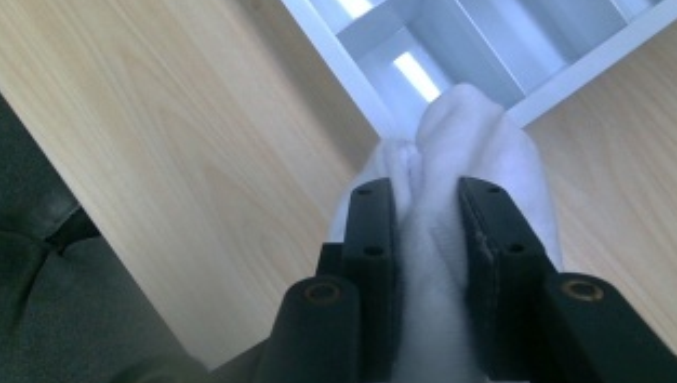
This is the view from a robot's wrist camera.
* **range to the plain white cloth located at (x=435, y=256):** 91 mm
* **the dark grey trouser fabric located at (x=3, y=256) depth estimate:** 371 mm
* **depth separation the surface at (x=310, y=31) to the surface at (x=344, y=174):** 80 mm
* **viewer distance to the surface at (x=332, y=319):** 64 mm
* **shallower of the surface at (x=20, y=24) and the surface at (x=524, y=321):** the surface at (x=524, y=321)
